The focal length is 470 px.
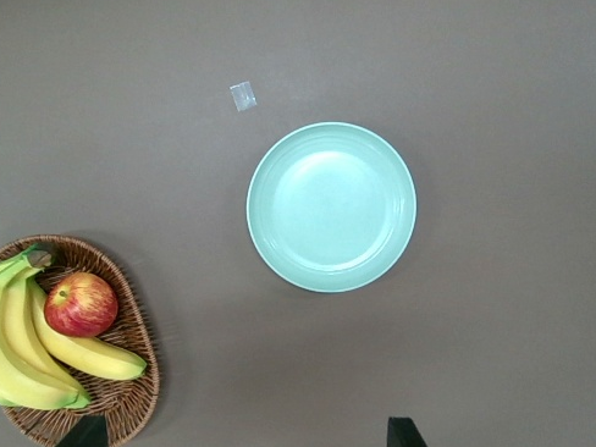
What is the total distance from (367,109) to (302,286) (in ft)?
0.730

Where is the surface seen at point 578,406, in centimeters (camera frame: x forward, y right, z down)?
(60.9, 36.1, 23.6)

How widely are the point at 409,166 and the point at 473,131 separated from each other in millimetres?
85

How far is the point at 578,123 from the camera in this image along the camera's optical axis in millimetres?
579

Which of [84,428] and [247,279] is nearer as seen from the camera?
[84,428]

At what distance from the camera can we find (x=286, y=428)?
597mm

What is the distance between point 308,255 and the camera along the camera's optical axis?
57.7 cm

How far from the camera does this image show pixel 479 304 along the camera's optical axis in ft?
1.948

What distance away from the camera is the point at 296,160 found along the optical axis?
567 mm

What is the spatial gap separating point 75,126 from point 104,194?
0.285ft

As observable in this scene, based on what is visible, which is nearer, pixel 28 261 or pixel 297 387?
pixel 28 261

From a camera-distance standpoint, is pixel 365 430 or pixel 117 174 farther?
pixel 365 430

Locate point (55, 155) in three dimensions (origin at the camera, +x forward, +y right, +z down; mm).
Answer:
(558, -291, -81)

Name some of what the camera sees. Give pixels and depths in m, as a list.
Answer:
- small pale scrap (243, 95): 0.562 m

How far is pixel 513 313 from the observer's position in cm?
59.6

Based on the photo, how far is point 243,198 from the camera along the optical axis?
573 mm

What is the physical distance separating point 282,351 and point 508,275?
0.296 m

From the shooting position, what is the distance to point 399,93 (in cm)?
56.9
